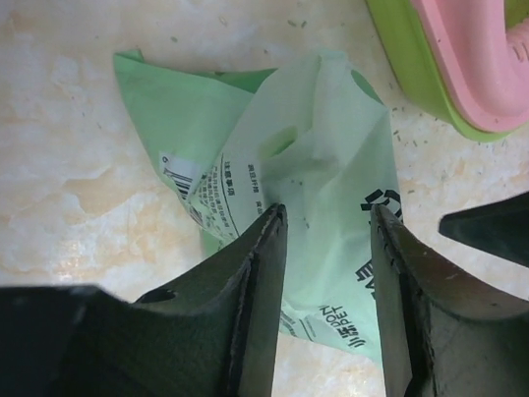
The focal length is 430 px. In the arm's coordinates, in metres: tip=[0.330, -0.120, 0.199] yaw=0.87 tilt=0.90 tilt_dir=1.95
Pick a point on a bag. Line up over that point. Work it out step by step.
Bag: pixel (262, 139)
Going straight down, the gripper lands at: (292, 202)
Error right in the picture ≈ -0.010 m
Error up in the picture ≈ 0.026 m
Picture right, in the arm's axes = (cos(yaw), sin(yaw)) = (cos(0.87), sin(0.87)) = (0.645, 0.764)
Picture up, in the arm's axes = (-sin(yaw), cos(yaw)) = (-0.764, 0.645)
Move = error right * picture right + error up * picture up = -0.010 * (0.645, 0.764) + 0.026 * (-0.764, 0.645) = (-0.026, 0.009) m
New position = tip + move = (0.330, -0.120) + (-0.026, 0.009) = (0.304, -0.111) m
Distance to move = sqrt((-0.026)^2 + 0.009^2) = 0.028 m
Lined up before moving (within 0.02 m)? 0.028 >= 0.02, so no
